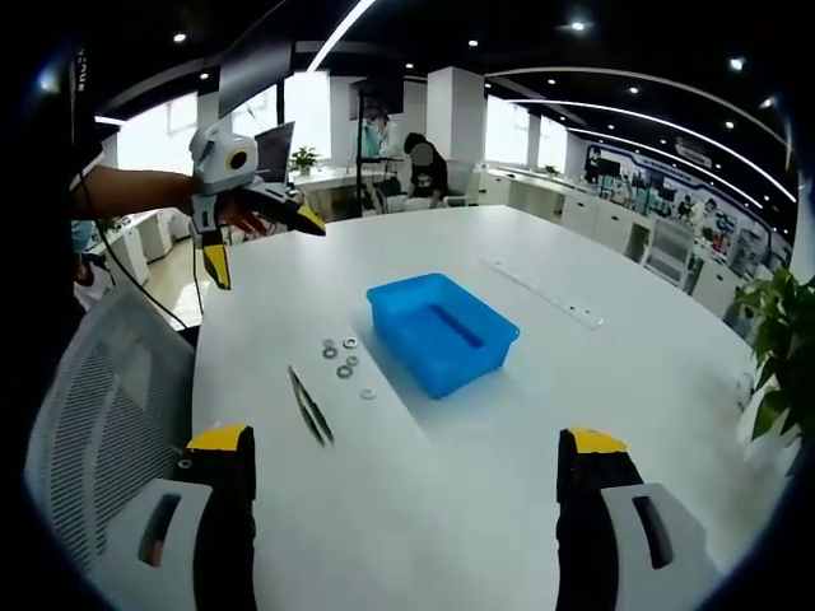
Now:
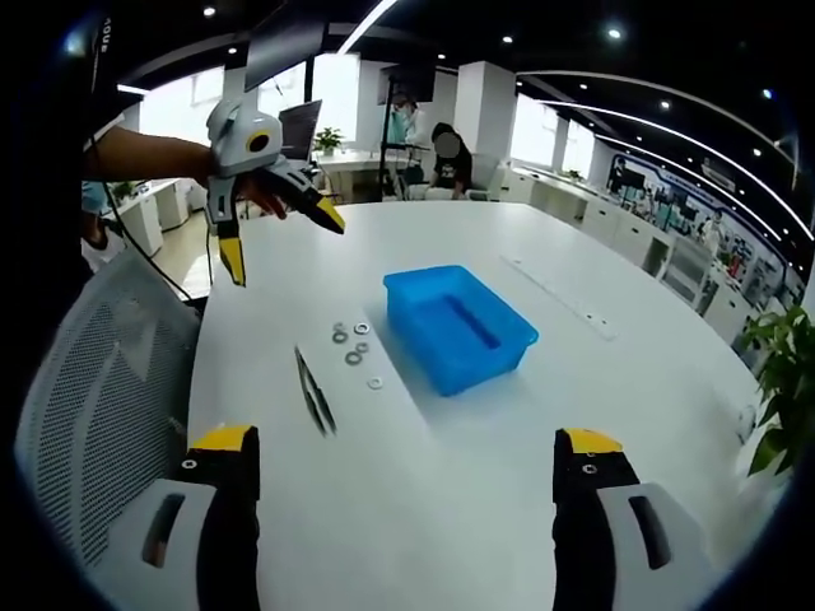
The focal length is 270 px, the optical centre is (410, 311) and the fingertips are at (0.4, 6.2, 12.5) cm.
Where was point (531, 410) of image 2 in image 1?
[522, 406]
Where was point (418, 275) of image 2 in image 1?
[400, 286]
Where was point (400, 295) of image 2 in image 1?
[384, 307]
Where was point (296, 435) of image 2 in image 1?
[294, 448]
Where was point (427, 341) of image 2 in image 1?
[413, 348]
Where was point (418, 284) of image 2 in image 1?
[400, 295]
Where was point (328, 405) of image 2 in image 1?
[324, 417]
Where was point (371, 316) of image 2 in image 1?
[358, 330]
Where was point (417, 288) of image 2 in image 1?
[399, 298]
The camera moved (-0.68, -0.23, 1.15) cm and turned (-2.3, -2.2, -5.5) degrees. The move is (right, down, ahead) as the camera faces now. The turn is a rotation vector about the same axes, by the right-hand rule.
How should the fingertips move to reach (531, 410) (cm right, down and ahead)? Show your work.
Match in image 1: (522, 406)
Lens distortion: too large to triangulate
Depth by eye ≈ 25.1 cm
Right of the camera ≈ 12.9 cm
Down from the camera ≈ 10.5 cm
Offset = (right, down, depth) - fingertips = (12.9, 10.5, 25.1) - (0.4, 6.2, 12.5) = (12.5, 4.3, 12.6) cm
Would the fingertips close on that exact spot? no
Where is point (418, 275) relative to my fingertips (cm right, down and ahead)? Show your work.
Match in image 1: (400, 286)
Lens distortion: small
Corrected for the turn = (400, 286) rotated by (2.3, 2.2, 5.5) degrees = (413, 275)
Parallax in x = 413 - 418 = -5 px, too small to triangulate
Depth by eye ≈ 35.9 cm
Right of the camera = (x - centre x) · depth / focal length = (418 - 410) · 35.9 / 270 = 1.1 cm
Down from the camera = (y - centre y) · depth / focal length = (275 - 311) · 35.9 / 270 = -4.8 cm
Offset = (right, down, depth) - fingertips = (1.1, -4.8, 35.9) - (0.4, 6.2, 12.5) = (0.7, -11.0, 23.4) cm
Would the fingertips close on that exact spot? no
